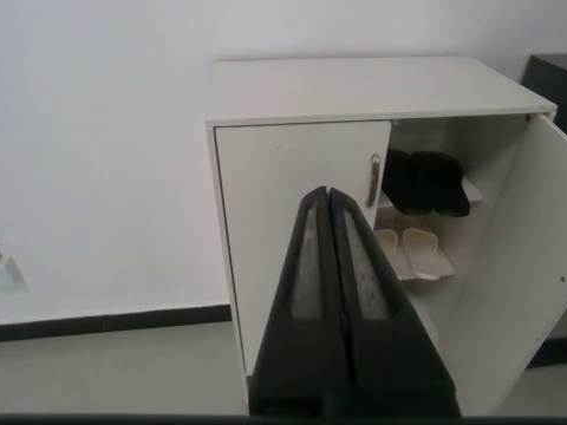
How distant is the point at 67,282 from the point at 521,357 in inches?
39.08

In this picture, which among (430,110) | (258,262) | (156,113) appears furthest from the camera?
(156,113)

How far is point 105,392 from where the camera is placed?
97.6 cm

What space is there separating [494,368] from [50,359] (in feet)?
3.492

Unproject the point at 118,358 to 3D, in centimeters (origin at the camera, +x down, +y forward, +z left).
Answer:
(38.6, 103.7, 43.4)

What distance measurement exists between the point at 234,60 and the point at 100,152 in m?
0.324

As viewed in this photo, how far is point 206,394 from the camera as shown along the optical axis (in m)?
0.969

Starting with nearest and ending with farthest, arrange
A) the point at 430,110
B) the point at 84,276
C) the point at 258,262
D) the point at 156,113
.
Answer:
the point at 430,110, the point at 258,262, the point at 156,113, the point at 84,276

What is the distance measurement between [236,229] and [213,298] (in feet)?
1.795

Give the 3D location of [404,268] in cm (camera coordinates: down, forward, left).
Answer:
(12.0, 82.5, -26.0)

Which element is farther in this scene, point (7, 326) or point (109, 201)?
point (7, 326)

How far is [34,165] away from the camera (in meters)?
0.786

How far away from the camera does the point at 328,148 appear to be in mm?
518

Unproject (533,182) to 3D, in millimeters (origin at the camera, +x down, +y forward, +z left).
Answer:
(-46, 574, -378)

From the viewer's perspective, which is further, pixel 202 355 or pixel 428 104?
pixel 202 355

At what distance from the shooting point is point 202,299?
106.0 centimetres

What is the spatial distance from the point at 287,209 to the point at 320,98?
161 millimetres

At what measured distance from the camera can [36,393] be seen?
0.978 m

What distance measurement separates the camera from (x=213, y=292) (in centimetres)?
105.0

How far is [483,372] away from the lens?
0.740m

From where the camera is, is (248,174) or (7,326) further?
(7,326)

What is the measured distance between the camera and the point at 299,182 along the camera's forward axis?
1.784 feet

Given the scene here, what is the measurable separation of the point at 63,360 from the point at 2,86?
2.305 feet
